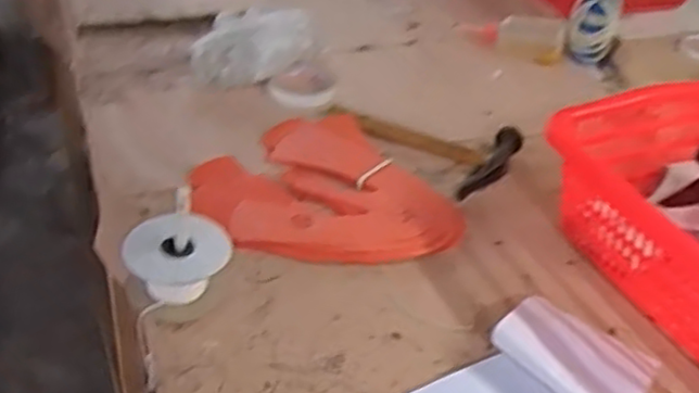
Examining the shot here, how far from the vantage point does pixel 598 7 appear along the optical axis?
3.448 ft

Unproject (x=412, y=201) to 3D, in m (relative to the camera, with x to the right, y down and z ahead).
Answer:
(0.067, 0.005, 0.784)

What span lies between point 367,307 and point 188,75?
43.5 cm

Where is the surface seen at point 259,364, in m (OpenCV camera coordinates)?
(-0.075, 0.141, 0.622)

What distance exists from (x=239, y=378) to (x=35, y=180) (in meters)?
1.361

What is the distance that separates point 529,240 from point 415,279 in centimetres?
14.8

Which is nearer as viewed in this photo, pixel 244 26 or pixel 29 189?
pixel 244 26

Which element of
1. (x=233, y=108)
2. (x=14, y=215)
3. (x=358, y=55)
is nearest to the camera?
(x=233, y=108)

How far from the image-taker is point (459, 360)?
645mm

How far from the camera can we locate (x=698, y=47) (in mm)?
1083

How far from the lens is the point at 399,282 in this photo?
70.8 centimetres

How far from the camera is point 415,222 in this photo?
761 mm

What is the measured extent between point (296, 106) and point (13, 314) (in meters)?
0.788

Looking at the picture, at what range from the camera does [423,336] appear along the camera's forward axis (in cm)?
66.2

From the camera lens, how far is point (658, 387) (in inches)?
25.00

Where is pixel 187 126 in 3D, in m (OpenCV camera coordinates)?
(-0.195, -0.084, 0.891)

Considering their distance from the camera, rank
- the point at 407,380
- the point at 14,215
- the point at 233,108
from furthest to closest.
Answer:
the point at 14,215 → the point at 233,108 → the point at 407,380

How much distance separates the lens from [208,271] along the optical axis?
640mm

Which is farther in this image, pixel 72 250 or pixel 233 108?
pixel 72 250

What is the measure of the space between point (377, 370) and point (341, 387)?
36mm

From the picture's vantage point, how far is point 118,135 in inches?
33.58

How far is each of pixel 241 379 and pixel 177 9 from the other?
25.39 inches

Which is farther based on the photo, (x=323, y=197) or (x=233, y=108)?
(x=233, y=108)
